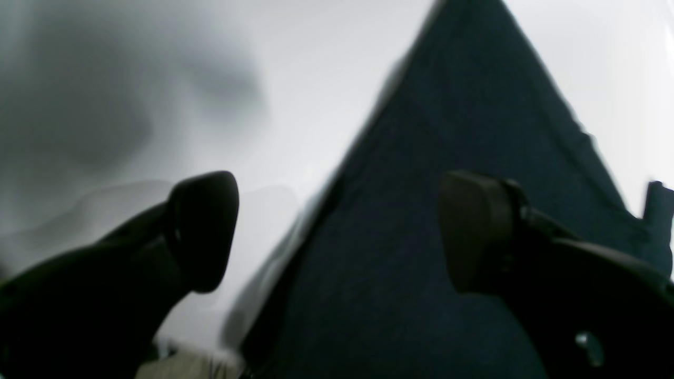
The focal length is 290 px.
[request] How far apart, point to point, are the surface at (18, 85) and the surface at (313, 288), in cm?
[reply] 18.5 cm
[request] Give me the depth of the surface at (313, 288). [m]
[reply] 0.185 m
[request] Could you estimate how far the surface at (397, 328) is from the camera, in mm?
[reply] 210 mm
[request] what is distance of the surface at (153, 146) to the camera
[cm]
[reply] 15.4 cm
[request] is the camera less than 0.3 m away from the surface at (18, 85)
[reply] yep
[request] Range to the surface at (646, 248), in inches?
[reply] 14.1 in
